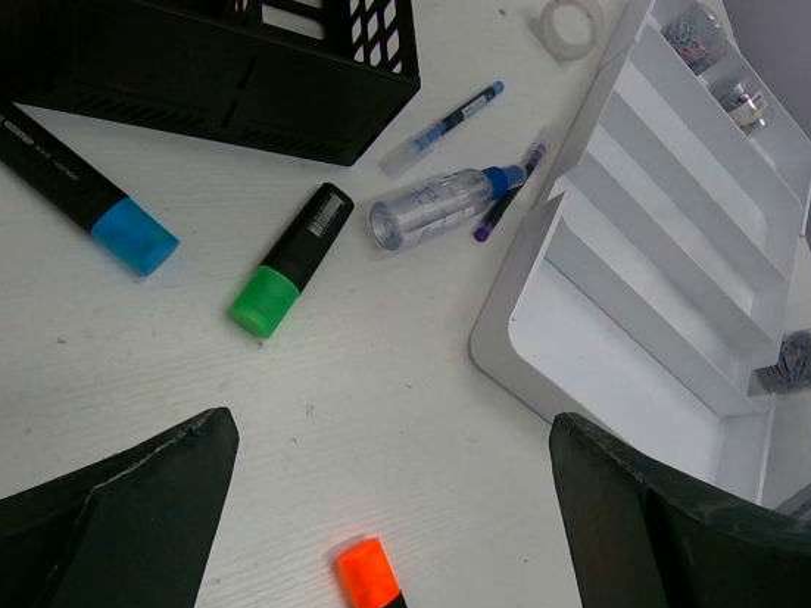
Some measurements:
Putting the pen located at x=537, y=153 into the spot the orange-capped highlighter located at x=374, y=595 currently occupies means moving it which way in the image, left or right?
left
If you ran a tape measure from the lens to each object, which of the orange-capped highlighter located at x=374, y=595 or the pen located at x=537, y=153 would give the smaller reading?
the orange-capped highlighter
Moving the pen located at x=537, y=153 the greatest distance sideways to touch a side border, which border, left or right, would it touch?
left
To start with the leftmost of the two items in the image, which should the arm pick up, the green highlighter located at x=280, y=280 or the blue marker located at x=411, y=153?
the green highlighter
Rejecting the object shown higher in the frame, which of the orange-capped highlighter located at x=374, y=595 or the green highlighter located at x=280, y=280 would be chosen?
the orange-capped highlighter
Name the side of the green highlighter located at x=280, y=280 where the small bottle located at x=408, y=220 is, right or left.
right
